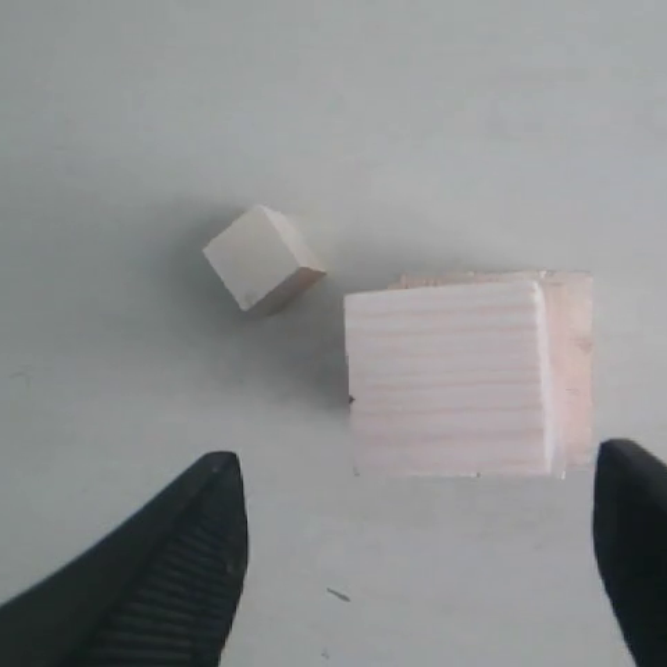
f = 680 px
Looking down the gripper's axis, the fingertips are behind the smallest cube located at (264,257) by 23.6 cm.
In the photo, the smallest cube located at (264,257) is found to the left of the gripper.
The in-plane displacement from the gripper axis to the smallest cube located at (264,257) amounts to 7.2 cm to the left and 2.5 cm down.
